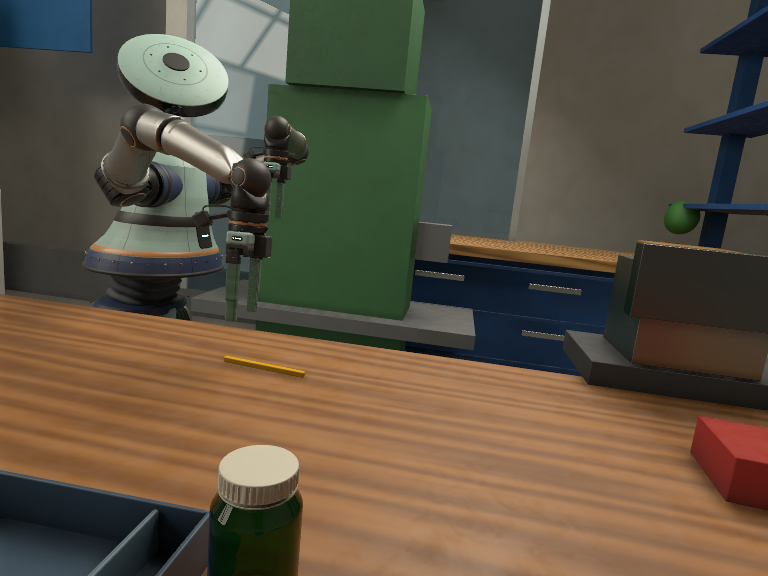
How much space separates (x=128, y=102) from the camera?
5.223 metres

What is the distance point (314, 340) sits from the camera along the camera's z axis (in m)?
1.096

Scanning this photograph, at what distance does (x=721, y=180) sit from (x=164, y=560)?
379.8 centimetres

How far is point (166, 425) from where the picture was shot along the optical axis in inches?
26.03

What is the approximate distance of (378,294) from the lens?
2.411 meters

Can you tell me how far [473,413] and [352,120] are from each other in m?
1.809

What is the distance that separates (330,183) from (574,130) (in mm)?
3191

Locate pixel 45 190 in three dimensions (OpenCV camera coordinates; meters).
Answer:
(-3.791, -1.092, 5.540)

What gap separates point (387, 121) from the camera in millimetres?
2269

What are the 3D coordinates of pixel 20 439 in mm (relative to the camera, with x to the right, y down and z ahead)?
(-436, 182, 593)

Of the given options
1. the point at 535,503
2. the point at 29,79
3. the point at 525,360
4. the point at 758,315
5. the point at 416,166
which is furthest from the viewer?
the point at 29,79

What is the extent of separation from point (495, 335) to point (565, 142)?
2.574m

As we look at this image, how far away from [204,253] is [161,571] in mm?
1155

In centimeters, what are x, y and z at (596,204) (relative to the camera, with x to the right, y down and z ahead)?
(201.7, -79.3, 469.5)

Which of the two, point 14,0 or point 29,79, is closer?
point 14,0

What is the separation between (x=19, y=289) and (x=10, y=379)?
4932 mm

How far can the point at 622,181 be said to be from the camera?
4.627 m

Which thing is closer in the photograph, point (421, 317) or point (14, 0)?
point (421, 317)

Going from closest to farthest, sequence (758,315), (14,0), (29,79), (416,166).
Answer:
1. (758,315)
2. (416,166)
3. (14,0)
4. (29,79)

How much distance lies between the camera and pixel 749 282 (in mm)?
902

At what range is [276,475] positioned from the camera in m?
0.364

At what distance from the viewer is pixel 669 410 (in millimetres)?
895
